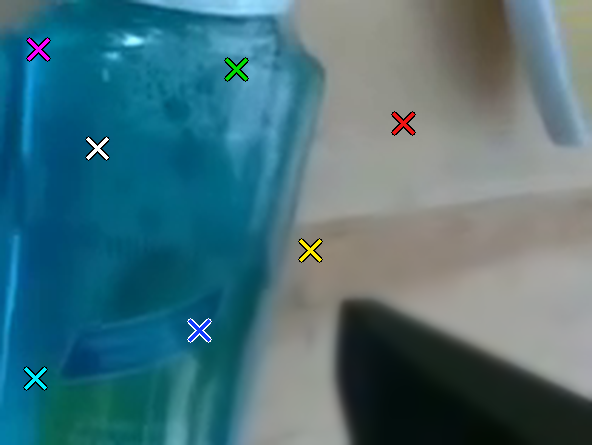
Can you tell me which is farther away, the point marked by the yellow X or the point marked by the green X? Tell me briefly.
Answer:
Farther: the point marked by the yellow X
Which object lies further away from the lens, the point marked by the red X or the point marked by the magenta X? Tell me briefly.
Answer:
Looks like the point marked by the red X.
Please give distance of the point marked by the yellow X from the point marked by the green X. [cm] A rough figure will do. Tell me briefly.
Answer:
~5 cm
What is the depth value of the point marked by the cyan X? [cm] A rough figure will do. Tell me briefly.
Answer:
Estimated at 9 cm.
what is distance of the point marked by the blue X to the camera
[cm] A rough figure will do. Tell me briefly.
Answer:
Close to 9 cm.
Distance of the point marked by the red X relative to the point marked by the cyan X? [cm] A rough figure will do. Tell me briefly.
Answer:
They're about 6 cm apart.
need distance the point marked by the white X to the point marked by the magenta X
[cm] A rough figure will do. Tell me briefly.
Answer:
That's roughly 1 cm.
